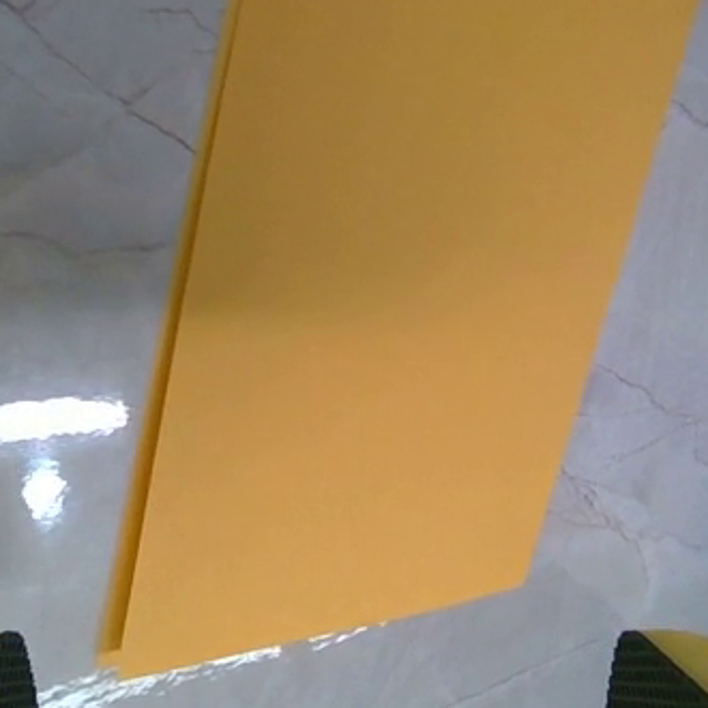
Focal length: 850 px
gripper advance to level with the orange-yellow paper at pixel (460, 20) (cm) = 6.0
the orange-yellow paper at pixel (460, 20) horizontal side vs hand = right
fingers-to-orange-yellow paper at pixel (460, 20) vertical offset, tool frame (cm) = up by 6.3
